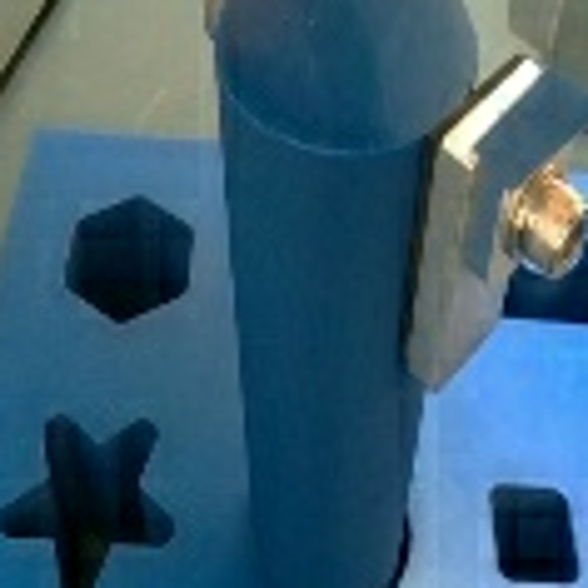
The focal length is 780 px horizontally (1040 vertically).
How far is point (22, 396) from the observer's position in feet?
0.745

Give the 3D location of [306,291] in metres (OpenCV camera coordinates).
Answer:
(0.002, 0.000, 0.129)

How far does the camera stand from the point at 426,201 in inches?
4.69

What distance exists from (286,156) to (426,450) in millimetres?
125

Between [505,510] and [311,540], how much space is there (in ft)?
0.252

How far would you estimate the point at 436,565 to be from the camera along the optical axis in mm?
203

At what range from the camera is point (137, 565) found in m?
0.199

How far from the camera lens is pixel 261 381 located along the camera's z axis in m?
0.150

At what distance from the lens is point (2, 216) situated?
0.337 meters

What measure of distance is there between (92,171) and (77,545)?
0.099 meters

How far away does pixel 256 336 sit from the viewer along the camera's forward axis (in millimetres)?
144

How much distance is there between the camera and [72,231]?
10.38 inches

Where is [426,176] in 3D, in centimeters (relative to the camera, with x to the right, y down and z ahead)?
(2.0, -1.3, 11.8)

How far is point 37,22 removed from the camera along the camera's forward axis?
0.410 meters

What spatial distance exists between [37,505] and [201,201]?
98 mm

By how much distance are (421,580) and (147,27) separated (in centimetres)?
28.7

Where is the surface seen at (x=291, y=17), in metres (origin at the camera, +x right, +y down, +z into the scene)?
(0.000, -0.033, 0.130)
